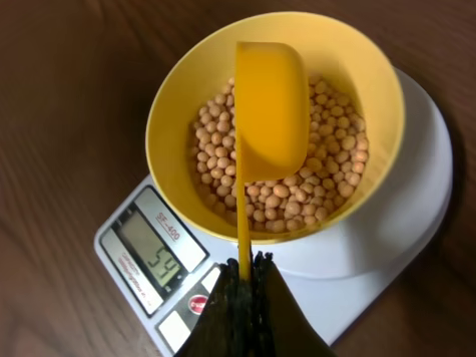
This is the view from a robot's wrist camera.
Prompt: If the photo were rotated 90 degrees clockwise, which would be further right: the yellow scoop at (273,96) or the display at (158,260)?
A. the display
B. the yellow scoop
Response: B

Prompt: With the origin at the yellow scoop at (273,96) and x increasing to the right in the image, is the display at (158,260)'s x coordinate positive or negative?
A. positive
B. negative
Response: B

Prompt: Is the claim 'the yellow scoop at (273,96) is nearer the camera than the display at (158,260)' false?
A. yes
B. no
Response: B

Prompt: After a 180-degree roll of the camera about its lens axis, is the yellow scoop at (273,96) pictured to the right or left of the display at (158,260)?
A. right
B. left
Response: B

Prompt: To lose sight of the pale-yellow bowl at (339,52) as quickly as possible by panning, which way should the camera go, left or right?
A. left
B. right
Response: A

